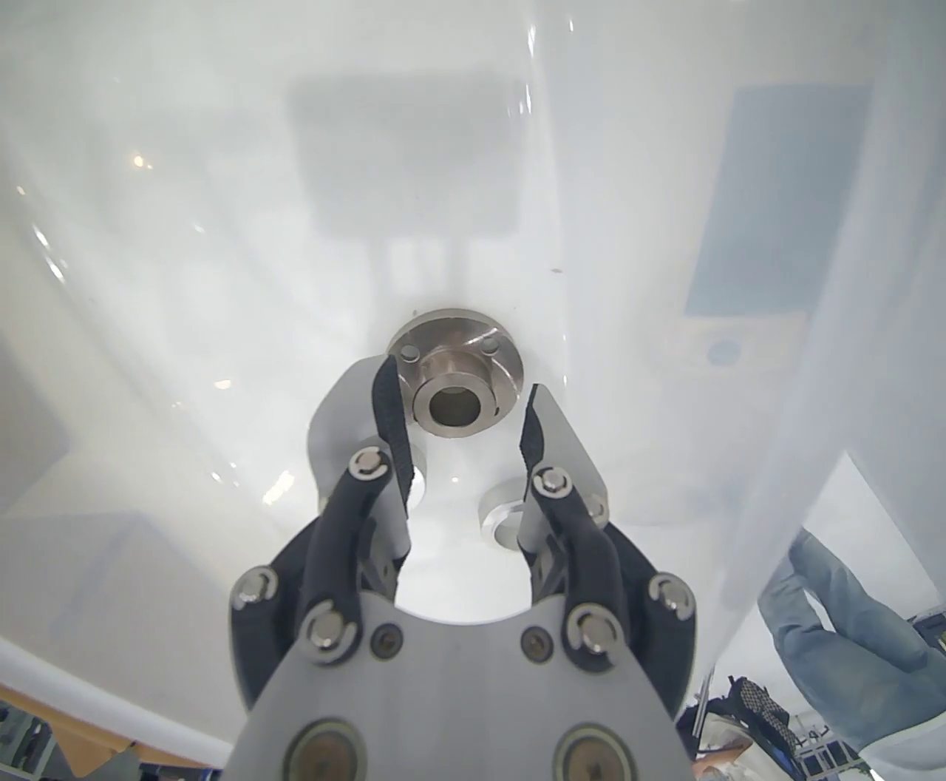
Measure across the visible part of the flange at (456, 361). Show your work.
Real span ≈ 4.9 cm
Edge pixels: (439, 310), (479, 432)
Apparent span = √((479 − 439)² + (432 − 310)²) = 128 px
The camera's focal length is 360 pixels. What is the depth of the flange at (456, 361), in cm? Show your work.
Depth = focal length × real span ÷ apparent span = 360 × 4.9 ÷ 128 = 13.8 cm
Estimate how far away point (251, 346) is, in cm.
13.7
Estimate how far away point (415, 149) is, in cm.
10.4
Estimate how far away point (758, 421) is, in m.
0.172
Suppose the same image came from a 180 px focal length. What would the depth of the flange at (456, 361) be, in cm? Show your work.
Depth = focal length × real span ÷ apparent span = 180 × 4.9 ÷ 128 = 6.9 cm
